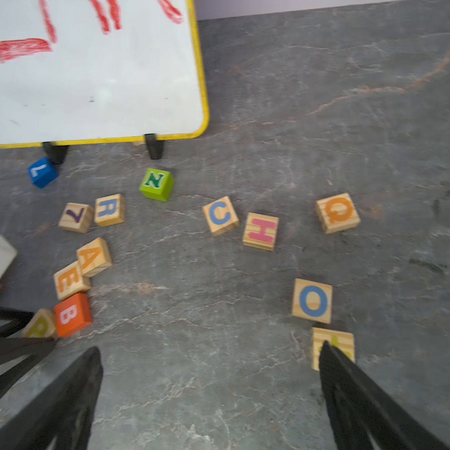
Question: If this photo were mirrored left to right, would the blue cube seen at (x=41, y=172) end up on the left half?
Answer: No.

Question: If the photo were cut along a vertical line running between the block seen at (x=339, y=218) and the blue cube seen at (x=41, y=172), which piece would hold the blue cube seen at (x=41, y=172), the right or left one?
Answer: Left.

